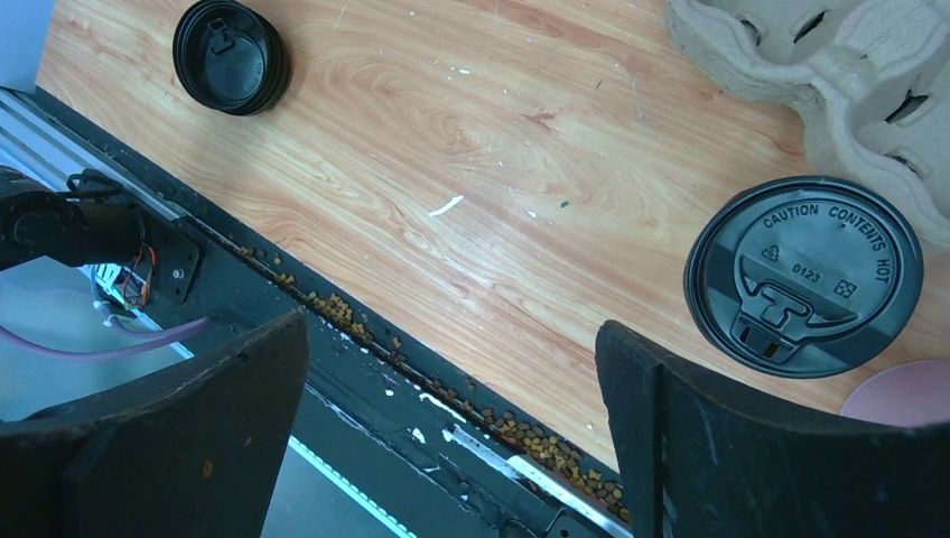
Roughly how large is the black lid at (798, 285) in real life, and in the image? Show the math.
Actual size ≈ 8.7 cm
Endpoints: (746, 364), (863, 188)
Size in pixels = sqrt((863 - 746)^2 + (364 - 188)^2) = 211 px
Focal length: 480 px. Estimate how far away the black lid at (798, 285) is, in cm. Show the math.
Depth = focal length * actual size / size in pixels = 480 * 8.7 / 211 = 19.8 cm
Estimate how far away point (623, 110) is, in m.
0.34
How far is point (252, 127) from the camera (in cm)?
45.8
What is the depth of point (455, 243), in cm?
38.9
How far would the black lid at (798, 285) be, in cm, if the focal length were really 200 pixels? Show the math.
Depth = focal length * actual size / size in pixels = 200 * 8.7 / 211 = 8.2 cm
